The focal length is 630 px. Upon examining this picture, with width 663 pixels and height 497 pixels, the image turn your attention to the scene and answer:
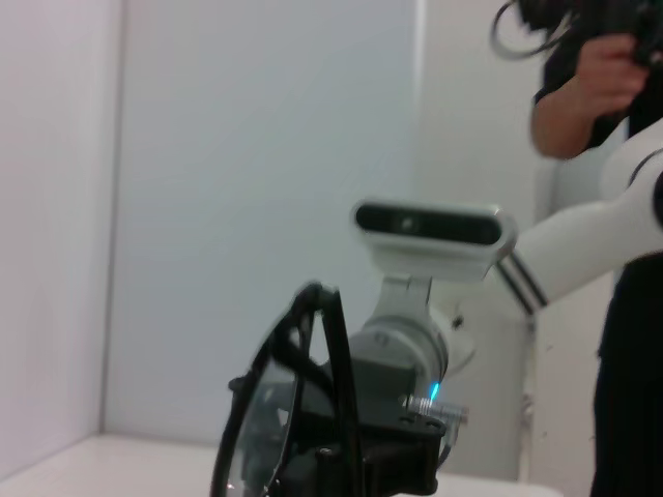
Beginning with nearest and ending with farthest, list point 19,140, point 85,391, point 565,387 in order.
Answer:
point 19,140 < point 85,391 < point 565,387

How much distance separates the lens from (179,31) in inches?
33.31

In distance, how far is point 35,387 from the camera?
699mm

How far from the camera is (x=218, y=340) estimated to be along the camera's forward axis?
830 millimetres

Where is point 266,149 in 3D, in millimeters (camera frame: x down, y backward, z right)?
(-134, -832, -77)

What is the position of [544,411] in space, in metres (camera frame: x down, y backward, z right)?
(0.453, -1.791, 0.618)

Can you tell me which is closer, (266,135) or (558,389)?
(266,135)

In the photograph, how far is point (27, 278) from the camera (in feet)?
2.21

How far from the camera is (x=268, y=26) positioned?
836 mm

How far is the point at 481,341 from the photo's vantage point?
186.3cm

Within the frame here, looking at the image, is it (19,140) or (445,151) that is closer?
(19,140)

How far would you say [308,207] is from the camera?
82.2 centimetres

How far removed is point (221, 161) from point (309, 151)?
0.12 meters

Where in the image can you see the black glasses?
(285, 414)

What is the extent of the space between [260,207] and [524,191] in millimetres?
1254

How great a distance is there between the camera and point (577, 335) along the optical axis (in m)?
1.78

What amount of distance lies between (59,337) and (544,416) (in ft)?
4.74

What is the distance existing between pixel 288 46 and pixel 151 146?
0.739ft
